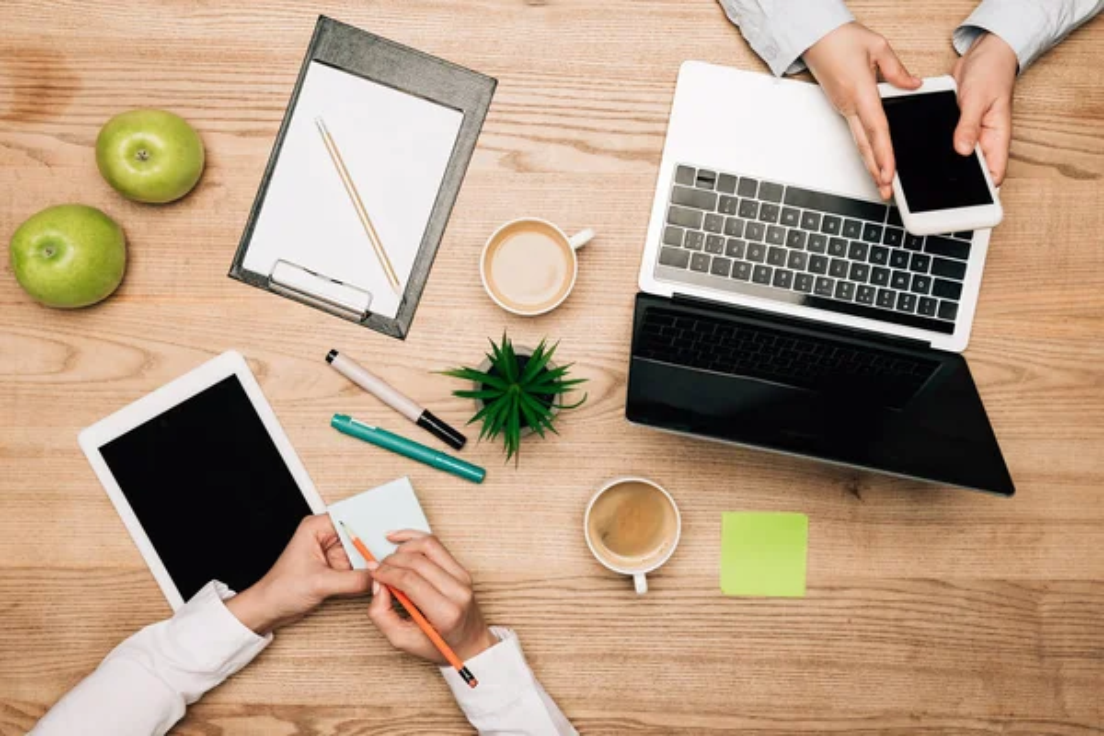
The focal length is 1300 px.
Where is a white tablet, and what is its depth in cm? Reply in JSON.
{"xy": [203, 479], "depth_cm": 118.9}
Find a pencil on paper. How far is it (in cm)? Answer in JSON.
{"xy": [357, 205], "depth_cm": 119.8}
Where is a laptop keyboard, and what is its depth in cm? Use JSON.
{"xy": [808, 251], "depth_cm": 117.0}
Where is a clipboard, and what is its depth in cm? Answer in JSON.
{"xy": [389, 173], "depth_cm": 120.0}
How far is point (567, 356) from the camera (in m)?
1.20
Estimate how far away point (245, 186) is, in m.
1.21
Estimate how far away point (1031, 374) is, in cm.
121.3
